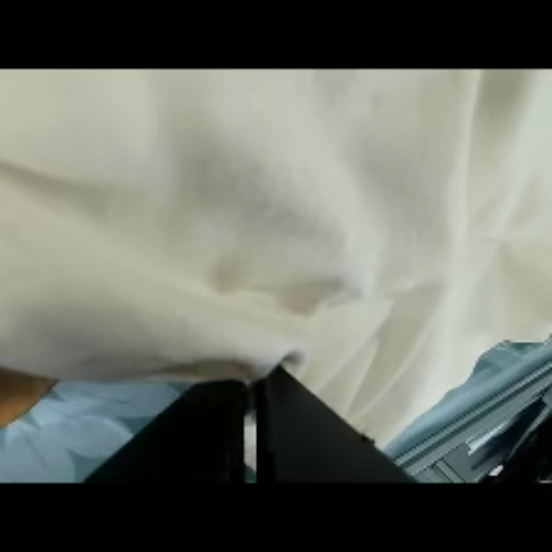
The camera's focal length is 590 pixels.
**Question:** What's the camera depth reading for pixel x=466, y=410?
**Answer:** 39.8 cm

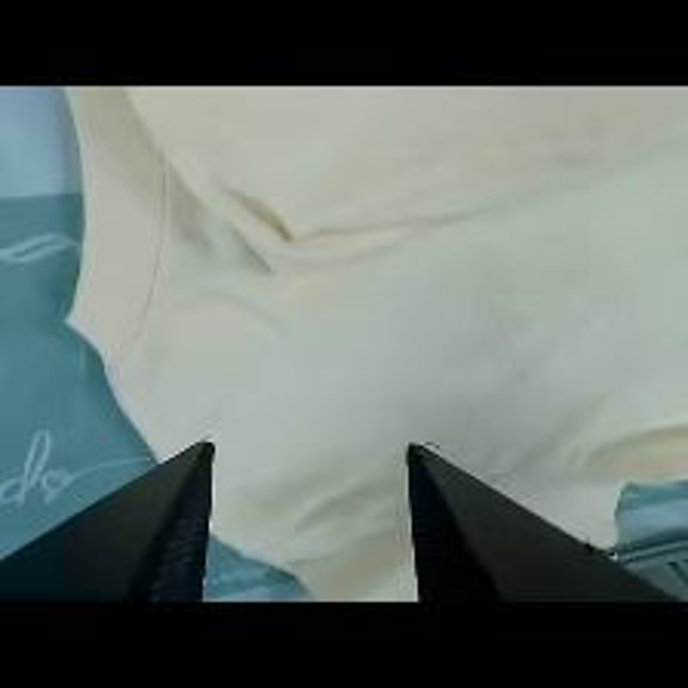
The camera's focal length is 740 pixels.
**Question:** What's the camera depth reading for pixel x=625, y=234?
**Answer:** 30.4 cm

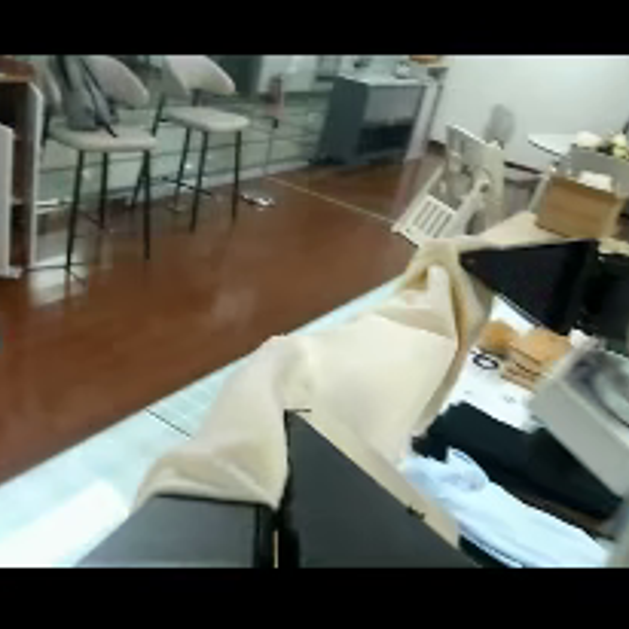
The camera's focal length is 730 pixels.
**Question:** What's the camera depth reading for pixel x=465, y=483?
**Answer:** 117.3 cm

